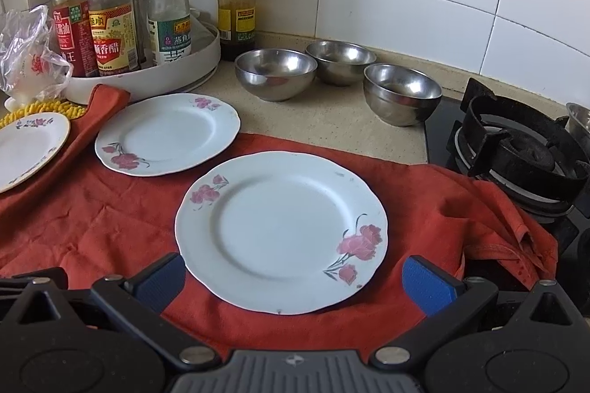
Prompt: Which way should the red cloth at (86, 219) be pushed to move it toward the nearest side edge of the photo, left or right? Format: JSON
Response: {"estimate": "left"}

Prompt: If the camera had to dodge the red cloth at (86, 219), which way should it dodge, left or right? Format: JSON
Response: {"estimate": "right"}

